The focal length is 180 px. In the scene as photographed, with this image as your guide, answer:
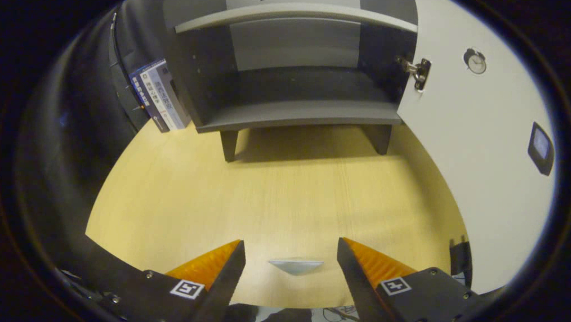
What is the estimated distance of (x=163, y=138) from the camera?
463 millimetres

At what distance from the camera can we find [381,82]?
1.082ft

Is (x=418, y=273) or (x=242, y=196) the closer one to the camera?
(x=418, y=273)

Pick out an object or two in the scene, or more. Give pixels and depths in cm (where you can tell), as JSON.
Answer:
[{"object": "printed box", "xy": [158, 95], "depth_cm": 37.4}, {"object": "cabinet", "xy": [293, 60], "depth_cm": 45.2}, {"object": "shelf", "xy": [293, 14]}, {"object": "wooden table", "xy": [277, 201], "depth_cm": 29.2}, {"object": "metal hinge", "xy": [418, 71], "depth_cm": 17.1}]

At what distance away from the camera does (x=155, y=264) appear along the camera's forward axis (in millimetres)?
225

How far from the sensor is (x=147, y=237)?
0.26 metres

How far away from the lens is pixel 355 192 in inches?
11.21

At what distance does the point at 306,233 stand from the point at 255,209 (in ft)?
0.31

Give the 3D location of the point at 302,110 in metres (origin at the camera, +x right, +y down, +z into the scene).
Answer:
(0.027, -0.092, 0.278)

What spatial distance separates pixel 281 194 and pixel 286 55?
1.410 ft

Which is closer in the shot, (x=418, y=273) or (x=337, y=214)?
(x=418, y=273)

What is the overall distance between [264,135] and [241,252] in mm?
310

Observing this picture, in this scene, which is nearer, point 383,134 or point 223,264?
point 223,264

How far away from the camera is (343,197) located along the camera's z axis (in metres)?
0.28

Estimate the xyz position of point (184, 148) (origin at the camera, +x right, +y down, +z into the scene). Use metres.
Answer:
(-0.253, -0.040, 0.412)

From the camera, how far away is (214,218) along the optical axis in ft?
0.93

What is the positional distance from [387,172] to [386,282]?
0.926ft

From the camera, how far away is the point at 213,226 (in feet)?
0.90
